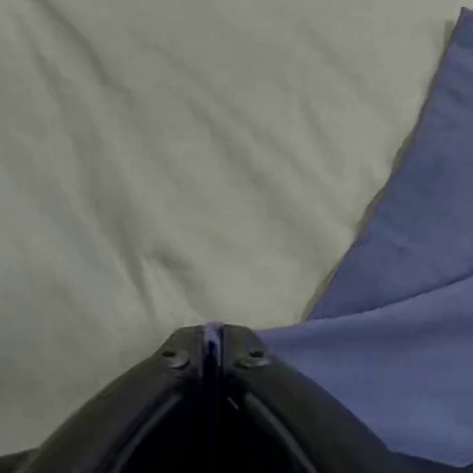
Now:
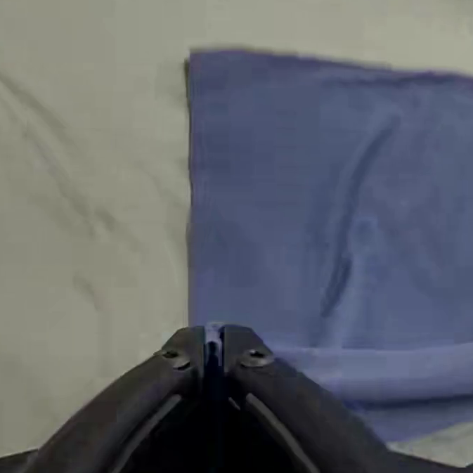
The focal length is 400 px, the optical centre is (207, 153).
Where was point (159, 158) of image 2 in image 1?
[282, 155]
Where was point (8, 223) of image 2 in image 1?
[0, 245]
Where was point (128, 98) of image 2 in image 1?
[229, 43]
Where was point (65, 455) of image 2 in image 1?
on the gripper
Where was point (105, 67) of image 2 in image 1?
out of view
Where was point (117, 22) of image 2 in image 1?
out of view
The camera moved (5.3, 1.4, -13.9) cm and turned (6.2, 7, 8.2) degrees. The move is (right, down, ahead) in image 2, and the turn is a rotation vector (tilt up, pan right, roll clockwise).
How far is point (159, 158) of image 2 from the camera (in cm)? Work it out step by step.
Same point in image 1: (282, 155)
Lens distortion: small
Without the rotation = (282, 155) rotated by (-6.2, -7, -8.2) degrees = (235, 191)
Disparity in x = 235 - 159 = 76 px
Pixels from centre = 235 - 207 = 28 px
Depth = (focal length · move right - pixels from centre · move ahead) / disparity = (400 · 5.3 - 28 · (-13.9)) / 76 = (2120 - (-389.2)) / 76 = 2509.2 / 76 = 33.0 cm
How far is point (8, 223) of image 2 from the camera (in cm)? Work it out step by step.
Same point in image 1: (0, 245)
Lens distortion: too large to triangulate
Estimated depth ≈ 26.8 cm
